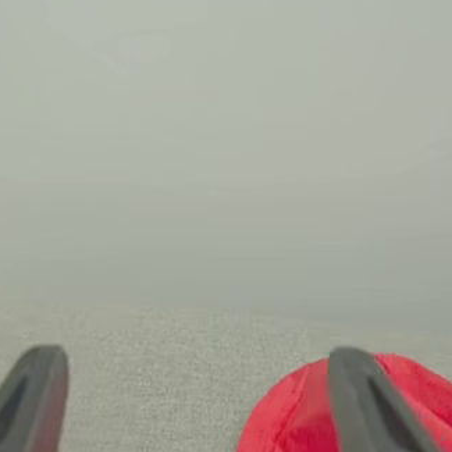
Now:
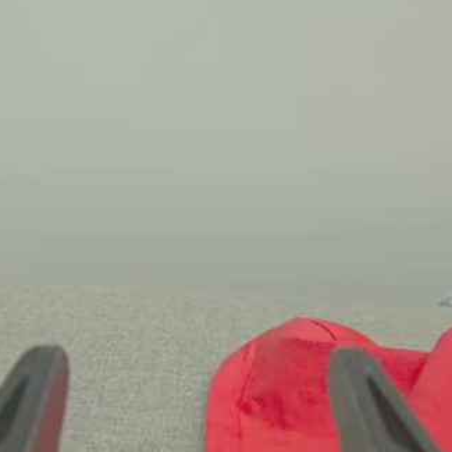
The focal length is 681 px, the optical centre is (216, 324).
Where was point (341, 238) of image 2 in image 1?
[367, 260]
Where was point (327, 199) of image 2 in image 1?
[354, 221]
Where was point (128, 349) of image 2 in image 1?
[158, 375]
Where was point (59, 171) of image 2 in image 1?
[86, 189]
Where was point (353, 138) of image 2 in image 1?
[382, 160]
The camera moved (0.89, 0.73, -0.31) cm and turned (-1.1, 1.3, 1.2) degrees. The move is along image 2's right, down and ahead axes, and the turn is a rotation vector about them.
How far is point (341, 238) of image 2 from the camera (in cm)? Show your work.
In image 1: (367, 260)
Lens distortion: small
Corrected for the turn = (367, 260) rotated by (1.1, -1.3, -1.2) degrees = (350, 244)
Disparity in x = 350 - 341 = 9 px, too small to triangulate
Estimated depth ~ 72.7 cm
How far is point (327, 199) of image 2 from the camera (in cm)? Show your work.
In image 1: (354, 221)
Lens distortion: small
Corrected for the turn = (354, 221) rotated by (1.1, -1.3, -1.2) degrees = (336, 205)
Disparity in x = 336 - 327 = 9 px, too small to triangulate
Estimated depth ~ 70.7 cm
